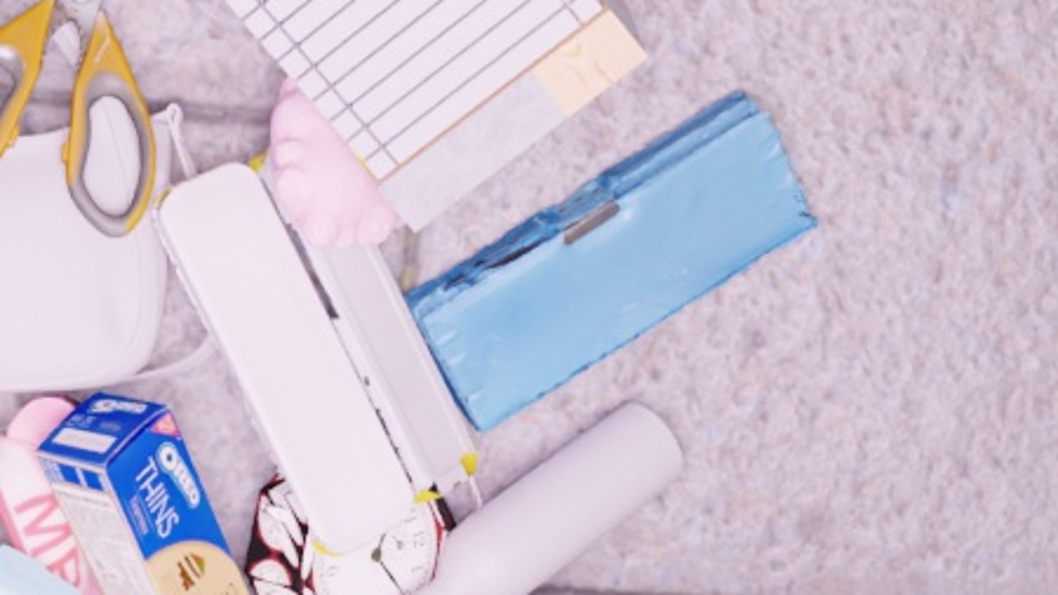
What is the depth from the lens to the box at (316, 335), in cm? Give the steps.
Opposite edges: (228, 163), (405, 512)
Real span across the view: about 20.5 cm
Span in the image = sqrt((405 - 228)^2 + (512 - 163)^2) = 391 px
Focal length: about 2160 px
Distance from the camera = focal length * real span / span in the image = 2160 * 20.5 / 391 = 113.2 cm
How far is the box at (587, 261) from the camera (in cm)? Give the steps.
Opposite edges: (440, 366), (786, 151)
Real span across the view: about 22.6 cm
Span in the image = sqrt((786 - 440)^2 + (366 - 151)^2) = 407 px
Distance from the camera = focal length * real span / span in the image = 2160 * 22.6 / 407 = 119.9 cm
